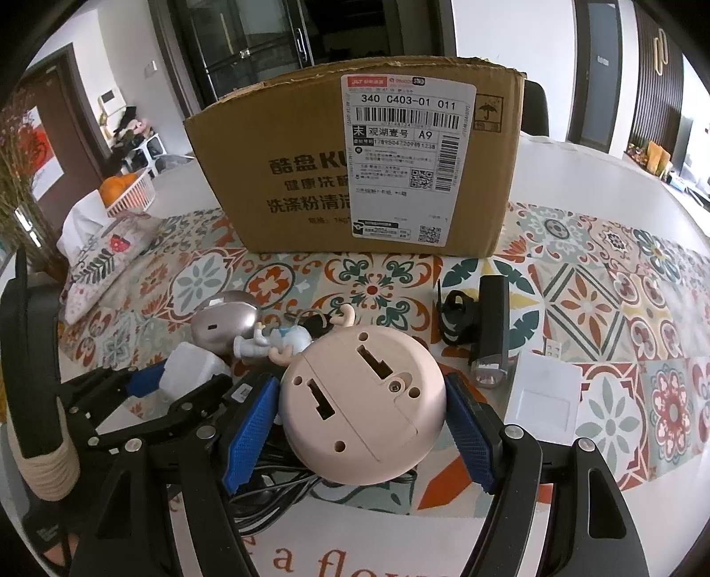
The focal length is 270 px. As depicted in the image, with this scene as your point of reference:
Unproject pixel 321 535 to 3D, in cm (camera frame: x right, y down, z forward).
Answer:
(-2.1, 12.8, 11.2)

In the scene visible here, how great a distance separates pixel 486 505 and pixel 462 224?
7.14 inches

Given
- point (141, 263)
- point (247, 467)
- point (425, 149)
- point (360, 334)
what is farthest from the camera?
point (141, 263)

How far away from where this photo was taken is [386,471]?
0.08m

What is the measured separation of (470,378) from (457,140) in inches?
5.60

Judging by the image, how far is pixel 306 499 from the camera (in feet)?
0.41

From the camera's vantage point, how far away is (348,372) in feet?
0.34

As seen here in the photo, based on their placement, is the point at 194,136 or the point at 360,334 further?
the point at 194,136

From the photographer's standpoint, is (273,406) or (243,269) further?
(243,269)

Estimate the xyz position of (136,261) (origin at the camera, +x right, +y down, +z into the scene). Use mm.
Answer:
(-345, -69, 316)

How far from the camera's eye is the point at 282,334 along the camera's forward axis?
163mm

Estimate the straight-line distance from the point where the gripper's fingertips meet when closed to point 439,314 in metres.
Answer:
0.08

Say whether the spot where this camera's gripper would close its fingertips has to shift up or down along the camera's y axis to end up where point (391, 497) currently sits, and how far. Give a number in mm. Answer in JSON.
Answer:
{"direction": "down", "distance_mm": 68}

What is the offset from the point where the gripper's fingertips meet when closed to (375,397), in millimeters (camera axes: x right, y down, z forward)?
(5, -3, -33)

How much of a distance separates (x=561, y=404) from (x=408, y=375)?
103mm

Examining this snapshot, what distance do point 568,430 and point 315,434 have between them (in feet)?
0.45

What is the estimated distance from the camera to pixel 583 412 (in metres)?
0.12

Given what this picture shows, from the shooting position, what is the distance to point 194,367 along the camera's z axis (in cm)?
15.5

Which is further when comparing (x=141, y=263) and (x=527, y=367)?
(x=141, y=263)

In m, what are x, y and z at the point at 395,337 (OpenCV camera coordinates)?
(0.015, 0.013, 0.112)

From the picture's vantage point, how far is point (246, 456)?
0.240ft

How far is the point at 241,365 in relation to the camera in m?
0.18

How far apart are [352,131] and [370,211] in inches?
2.44

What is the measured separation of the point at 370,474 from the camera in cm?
8.4

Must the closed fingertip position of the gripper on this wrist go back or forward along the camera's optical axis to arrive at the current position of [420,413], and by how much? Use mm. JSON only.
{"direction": "back", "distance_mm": 40}

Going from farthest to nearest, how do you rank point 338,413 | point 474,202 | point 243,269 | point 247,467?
point 243,269 → point 474,202 → point 338,413 → point 247,467

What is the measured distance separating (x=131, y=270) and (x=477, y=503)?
1.569 ft
